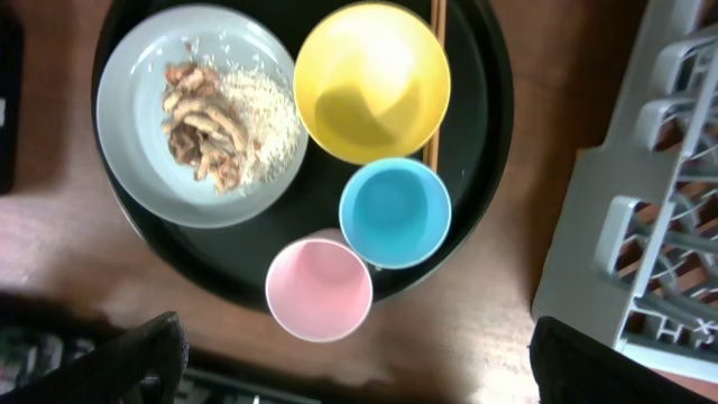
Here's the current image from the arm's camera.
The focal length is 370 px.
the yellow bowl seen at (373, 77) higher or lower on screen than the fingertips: higher
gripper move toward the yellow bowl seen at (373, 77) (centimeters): right 1 / up 4 / forward 27
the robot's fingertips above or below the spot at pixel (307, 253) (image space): below
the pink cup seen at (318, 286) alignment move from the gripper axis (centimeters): left 3 / down 13
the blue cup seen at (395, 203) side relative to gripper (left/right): right
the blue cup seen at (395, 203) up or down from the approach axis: down
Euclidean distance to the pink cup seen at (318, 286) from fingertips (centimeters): 23
